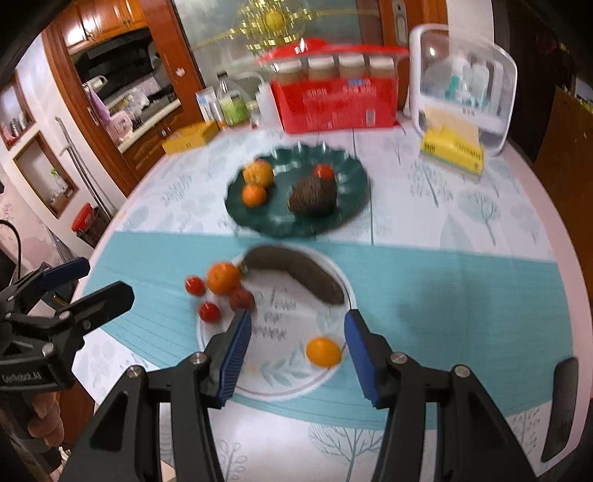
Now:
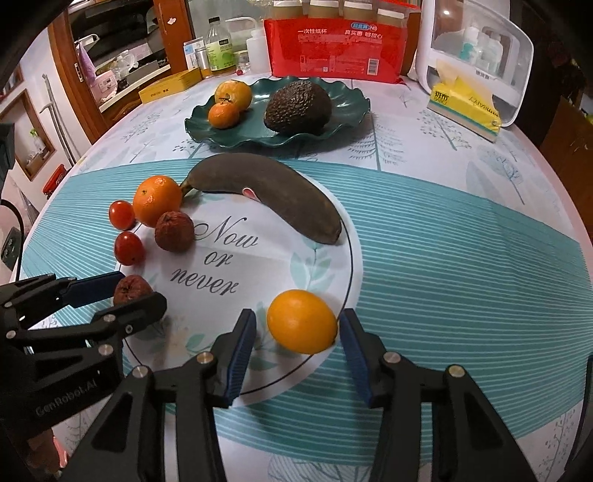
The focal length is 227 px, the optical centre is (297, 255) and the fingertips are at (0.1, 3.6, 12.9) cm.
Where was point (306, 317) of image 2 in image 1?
[326, 349]
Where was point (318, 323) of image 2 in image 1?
[332, 352]
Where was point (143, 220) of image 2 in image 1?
[217, 294]
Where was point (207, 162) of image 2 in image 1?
[255, 251]
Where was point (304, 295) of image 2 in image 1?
[324, 339]
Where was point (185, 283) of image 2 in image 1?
[253, 332]
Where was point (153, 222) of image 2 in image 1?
[225, 295]
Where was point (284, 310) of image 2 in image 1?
[314, 347]
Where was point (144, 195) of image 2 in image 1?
[216, 278]
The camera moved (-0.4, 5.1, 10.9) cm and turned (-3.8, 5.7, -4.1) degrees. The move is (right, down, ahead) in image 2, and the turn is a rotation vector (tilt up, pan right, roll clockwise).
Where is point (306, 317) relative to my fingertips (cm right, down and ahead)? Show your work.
Match in image 1: (326, 349)
Lens distortion: too large to triangulate
Depth by eye ~ 10.8 cm
Right of the camera ~ 0.4 cm
Down from the camera ~ 3.1 cm
From the fingertips = (right, down, depth) - fingertips = (0.4, 3.1, 10.8) - (0.1, 3.6, 12.9) = (0.3, -0.5, -2.1) cm
Would the fingertips close on that exact spot? maybe
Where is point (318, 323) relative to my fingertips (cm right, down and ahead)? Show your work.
Match in image 1: (332, 352)
Lens distortion: too large to triangulate
Depth by eye ~ 10.9 cm
Right of the camera = (x - centre x) * depth / focal length = (318 - 297) * 10.9 / 227 = 1.0 cm
Down from the camera = (y - centre y) * depth / focal length = (323 - 255) * 10.9 / 227 = 3.3 cm
From the fingertips = (right, down, depth) - fingertips = (1.0, 3.3, 10.9) - (0.1, 3.6, 12.9) = (0.9, -0.3, -2.0) cm
Would the fingertips close on that exact spot? yes
